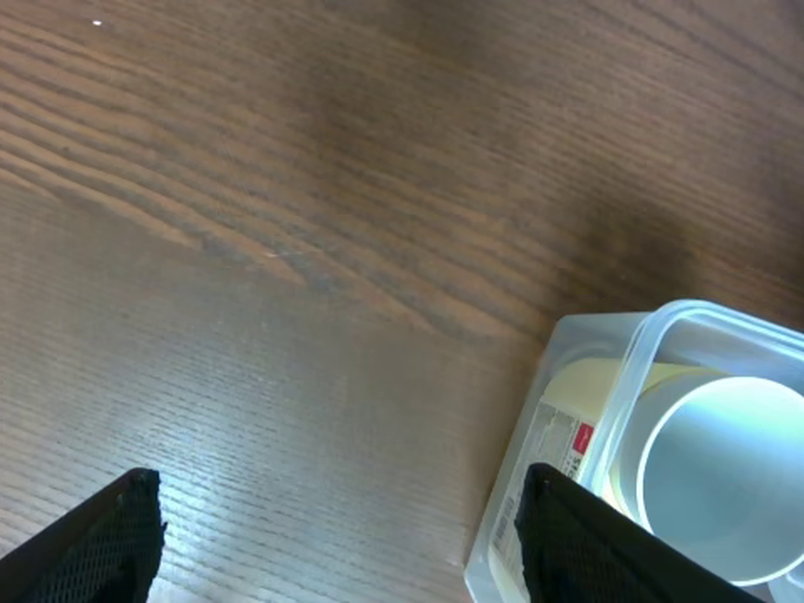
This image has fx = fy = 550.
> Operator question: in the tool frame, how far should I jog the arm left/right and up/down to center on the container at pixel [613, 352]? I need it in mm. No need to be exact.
The sideways and vertical offset from the gripper's axis to the container at pixel [613, 352] is 120 mm to the right and 46 mm down.
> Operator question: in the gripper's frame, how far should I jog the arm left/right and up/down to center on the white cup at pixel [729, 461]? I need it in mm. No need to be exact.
Go 174 mm to the right and 92 mm down.
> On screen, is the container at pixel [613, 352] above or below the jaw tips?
The container at pixel [613, 352] appears above the jaw tips in the image.
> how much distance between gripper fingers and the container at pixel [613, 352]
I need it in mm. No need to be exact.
It's 178 mm.
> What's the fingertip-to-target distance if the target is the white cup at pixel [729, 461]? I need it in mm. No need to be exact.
The gap is 225 mm.
